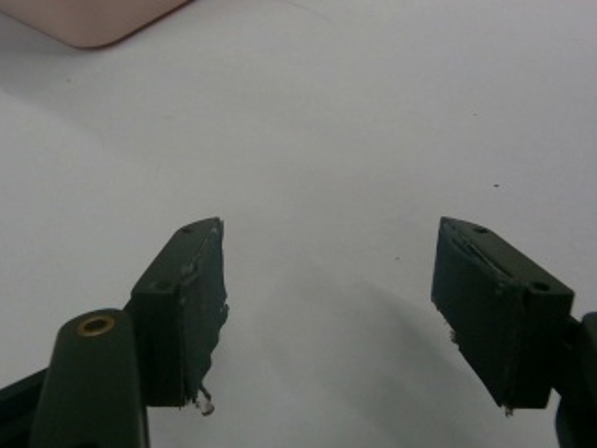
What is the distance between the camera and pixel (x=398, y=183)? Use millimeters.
It's roughly 151 mm from the lens.
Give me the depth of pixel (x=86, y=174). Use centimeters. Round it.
Looks like 16 cm.
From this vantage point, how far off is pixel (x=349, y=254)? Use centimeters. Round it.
Roughly 13 cm from the viewpoint.
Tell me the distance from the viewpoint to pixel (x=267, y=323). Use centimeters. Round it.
12 cm.
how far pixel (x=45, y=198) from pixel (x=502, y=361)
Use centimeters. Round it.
The distance is about 16 cm.
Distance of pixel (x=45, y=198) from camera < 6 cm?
no
